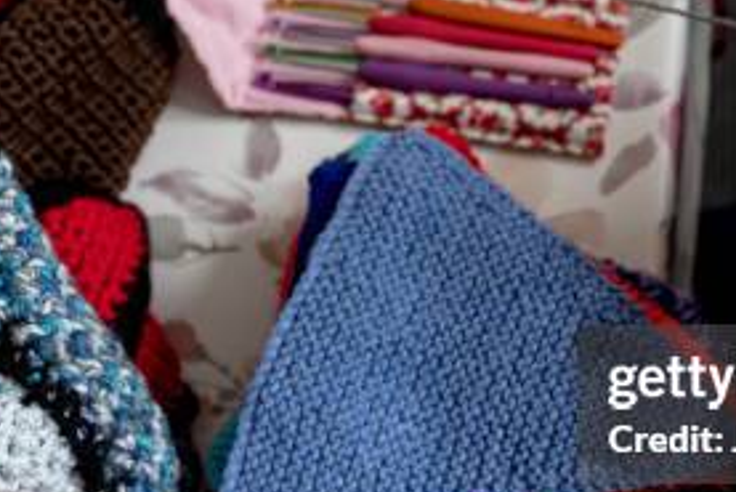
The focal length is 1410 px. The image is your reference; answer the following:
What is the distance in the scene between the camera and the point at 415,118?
2.69 ft

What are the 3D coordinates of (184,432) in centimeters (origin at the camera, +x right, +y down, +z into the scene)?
(-10, 10, 75)

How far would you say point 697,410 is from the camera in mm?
659

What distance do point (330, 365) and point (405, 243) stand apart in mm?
74

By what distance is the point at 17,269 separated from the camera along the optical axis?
633mm

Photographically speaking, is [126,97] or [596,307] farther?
[126,97]

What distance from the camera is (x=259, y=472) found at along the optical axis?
0.65 metres

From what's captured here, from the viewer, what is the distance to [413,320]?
69cm

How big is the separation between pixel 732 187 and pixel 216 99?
708 millimetres

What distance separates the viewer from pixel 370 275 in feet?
2.27

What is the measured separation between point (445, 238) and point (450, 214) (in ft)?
0.05

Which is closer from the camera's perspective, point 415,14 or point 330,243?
point 330,243

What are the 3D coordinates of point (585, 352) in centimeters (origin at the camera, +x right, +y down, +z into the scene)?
(10, 5, 67)

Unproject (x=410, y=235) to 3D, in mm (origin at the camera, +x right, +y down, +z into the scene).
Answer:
(21, -5, 701)

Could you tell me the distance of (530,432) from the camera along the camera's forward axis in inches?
25.7

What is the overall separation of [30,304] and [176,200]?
8.5 inches

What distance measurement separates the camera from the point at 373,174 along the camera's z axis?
0.71 metres

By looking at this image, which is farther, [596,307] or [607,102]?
[607,102]

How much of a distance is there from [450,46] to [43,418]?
1.13 feet

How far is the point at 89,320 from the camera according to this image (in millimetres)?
645

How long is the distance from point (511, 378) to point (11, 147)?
31 cm
